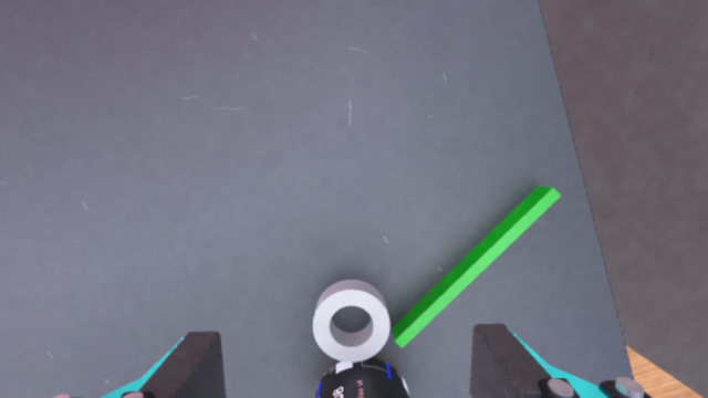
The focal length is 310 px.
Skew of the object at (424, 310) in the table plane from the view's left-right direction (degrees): 46
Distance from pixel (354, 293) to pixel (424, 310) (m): 0.05
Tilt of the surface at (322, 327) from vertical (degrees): 90
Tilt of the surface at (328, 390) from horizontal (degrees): 90
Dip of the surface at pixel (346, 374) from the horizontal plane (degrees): 90
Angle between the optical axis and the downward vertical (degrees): 7
